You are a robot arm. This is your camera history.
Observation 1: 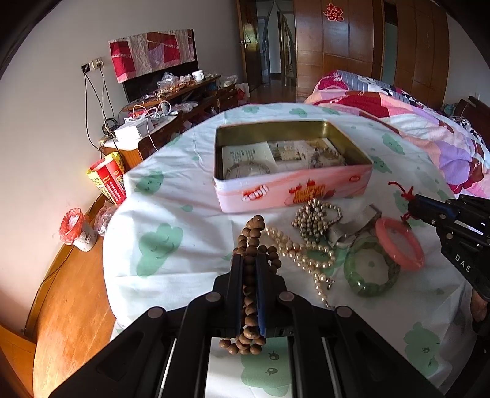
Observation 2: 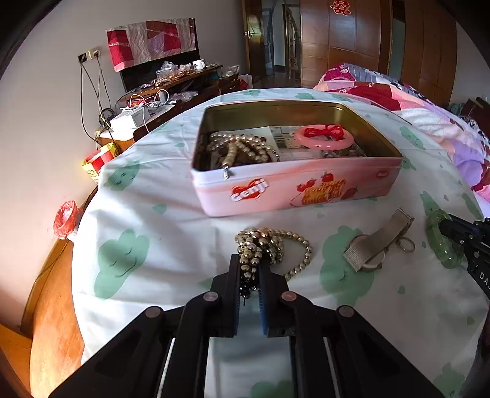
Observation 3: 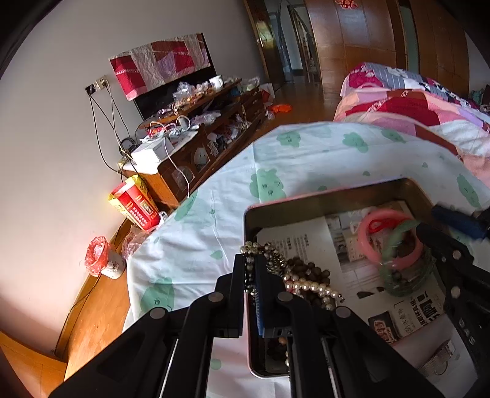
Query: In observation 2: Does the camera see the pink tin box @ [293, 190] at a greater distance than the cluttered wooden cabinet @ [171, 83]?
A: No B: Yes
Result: A: No
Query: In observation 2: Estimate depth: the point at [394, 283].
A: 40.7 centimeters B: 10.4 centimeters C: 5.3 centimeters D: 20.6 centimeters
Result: B: 10.4 centimeters
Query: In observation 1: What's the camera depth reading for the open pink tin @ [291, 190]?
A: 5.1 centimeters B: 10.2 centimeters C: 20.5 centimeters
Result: C: 20.5 centimeters
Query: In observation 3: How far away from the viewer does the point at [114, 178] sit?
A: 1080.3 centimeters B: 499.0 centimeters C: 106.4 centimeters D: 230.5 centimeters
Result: C: 106.4 centimeters
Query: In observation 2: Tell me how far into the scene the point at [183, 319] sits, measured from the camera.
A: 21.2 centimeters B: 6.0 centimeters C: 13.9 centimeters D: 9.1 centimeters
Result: B: 6.0 centimeters
